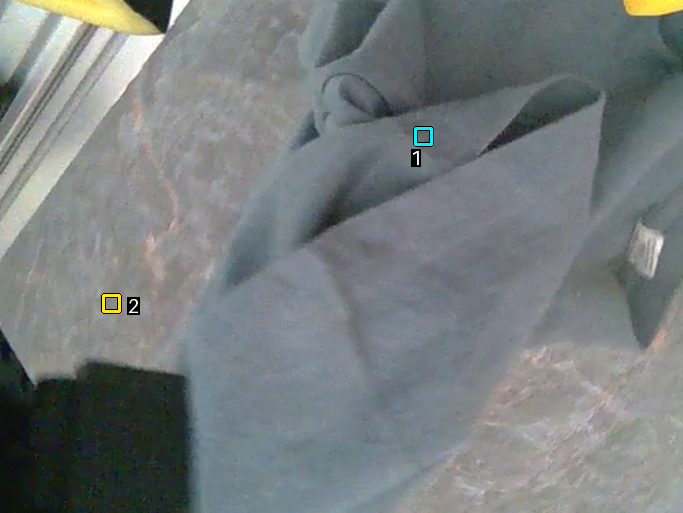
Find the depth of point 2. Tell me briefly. It's 50 centimetres away.
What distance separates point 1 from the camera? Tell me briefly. Depth: 18 centimetres.
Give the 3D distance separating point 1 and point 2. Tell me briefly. Straight line: 38 centimetres.
